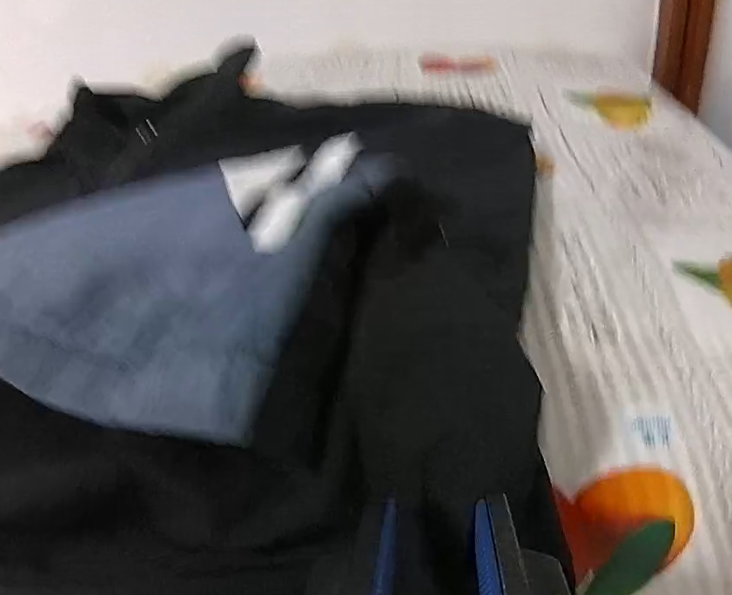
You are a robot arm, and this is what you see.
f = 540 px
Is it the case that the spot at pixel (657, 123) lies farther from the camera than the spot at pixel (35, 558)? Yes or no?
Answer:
Yes
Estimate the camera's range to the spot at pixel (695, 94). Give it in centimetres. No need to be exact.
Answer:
50 cm
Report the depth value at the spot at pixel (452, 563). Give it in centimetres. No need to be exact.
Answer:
13 cm
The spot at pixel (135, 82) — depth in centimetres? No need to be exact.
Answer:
61 cm
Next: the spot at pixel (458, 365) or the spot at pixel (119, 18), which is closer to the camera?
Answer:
The spot at pixel (458, 365)
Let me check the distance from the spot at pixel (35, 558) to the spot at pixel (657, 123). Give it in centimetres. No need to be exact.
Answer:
48 cm
